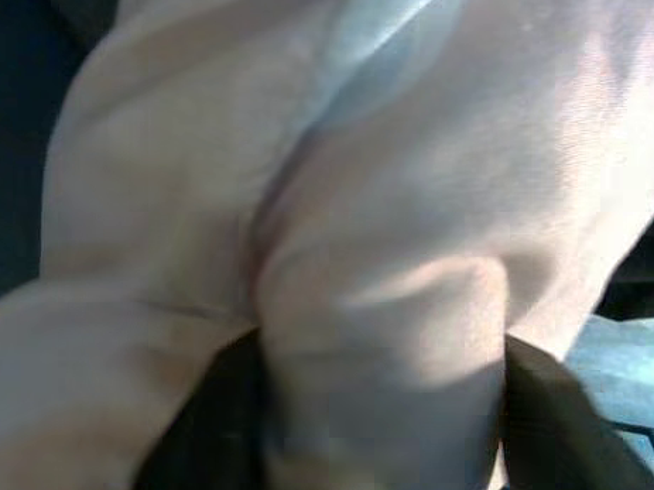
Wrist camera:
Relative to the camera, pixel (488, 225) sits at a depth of 8.3 centimetres.
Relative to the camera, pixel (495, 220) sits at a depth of 8.3 centimetres.
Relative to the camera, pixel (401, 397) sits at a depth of 7.9 centimetres.
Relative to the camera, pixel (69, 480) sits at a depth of 9.1 centimetres.
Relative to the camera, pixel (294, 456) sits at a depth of 8.4 centimetres.
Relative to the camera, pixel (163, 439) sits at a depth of 7.4 centimetres.
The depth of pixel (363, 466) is 8.2 centimetres.
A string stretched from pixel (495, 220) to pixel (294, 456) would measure 4.6 centimetres.
